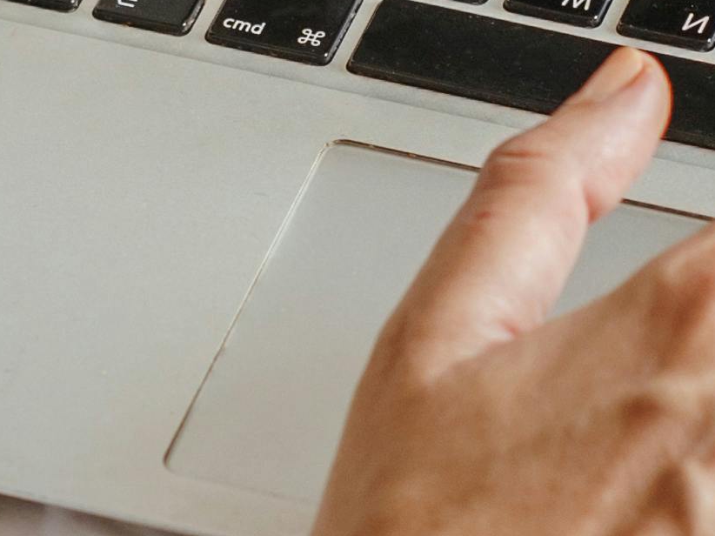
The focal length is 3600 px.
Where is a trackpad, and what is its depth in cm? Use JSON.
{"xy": [348, 313], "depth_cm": 58.0}
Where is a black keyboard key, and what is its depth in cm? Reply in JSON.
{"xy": [573, 63], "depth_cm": 60.2}
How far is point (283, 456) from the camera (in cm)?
56.6
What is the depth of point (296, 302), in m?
0.58
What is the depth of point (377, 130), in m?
0.60
